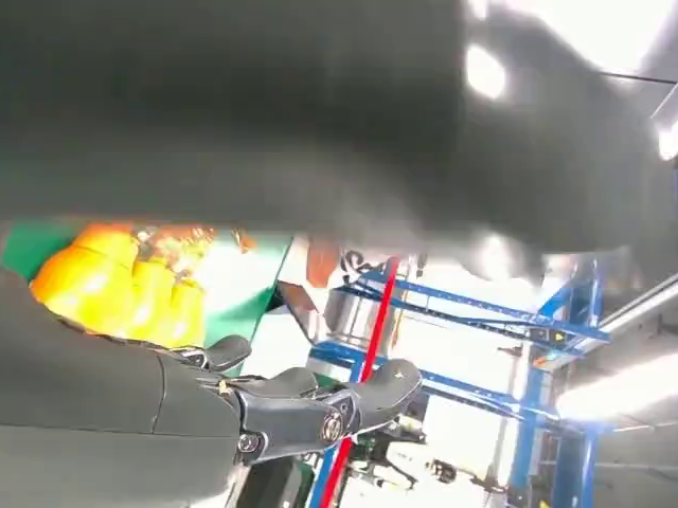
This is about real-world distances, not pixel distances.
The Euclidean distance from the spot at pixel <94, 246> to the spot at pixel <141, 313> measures 9 centimetres.
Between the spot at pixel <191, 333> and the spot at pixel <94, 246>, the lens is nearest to the spot at pixel <94, 246>.
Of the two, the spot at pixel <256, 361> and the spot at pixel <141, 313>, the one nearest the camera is the spot at pixel <141, 313>.
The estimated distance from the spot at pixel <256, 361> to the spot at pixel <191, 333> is 45 centimetres.
